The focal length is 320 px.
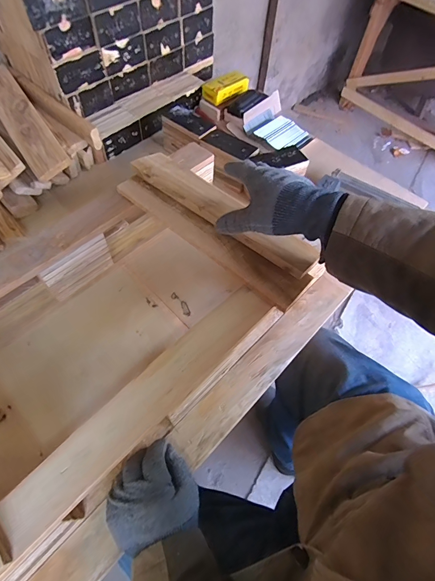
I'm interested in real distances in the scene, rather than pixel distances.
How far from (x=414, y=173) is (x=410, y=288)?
1.65 meters

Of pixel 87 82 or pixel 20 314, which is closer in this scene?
pixel 20 314

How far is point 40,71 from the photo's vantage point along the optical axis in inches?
27.85

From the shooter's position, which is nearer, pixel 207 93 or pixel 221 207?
pixel 221 207

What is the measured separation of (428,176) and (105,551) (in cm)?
196.0

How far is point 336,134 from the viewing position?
70.39 inches

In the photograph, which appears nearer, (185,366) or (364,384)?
(185,366)

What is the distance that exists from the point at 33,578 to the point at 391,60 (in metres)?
2.45

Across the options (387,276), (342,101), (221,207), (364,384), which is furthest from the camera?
(342,101)

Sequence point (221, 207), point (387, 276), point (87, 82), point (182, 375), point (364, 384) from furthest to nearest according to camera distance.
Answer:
1. point (87, 82)
2. point (364, 384)
3. point (221, 207)
4. point (182, 375)
5. point (387, 276)

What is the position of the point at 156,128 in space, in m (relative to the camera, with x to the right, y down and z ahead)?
(-0.156, -0.415, 0.829)

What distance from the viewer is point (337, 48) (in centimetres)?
176.1

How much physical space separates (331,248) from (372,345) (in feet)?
3.30

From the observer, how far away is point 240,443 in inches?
40.10

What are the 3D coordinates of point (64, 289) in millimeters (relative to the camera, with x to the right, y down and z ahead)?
(-261, -2, 550)

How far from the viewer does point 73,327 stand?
558 mm

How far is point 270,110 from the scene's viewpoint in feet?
2.87

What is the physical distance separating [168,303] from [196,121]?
44.3 centimetres

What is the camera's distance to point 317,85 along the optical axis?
1.87m

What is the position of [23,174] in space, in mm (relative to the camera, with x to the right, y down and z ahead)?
(-400, -240, 666)

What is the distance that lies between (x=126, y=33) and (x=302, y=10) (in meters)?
1.12

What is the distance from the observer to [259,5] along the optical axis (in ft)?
4.16

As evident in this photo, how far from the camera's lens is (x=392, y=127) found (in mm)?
1759
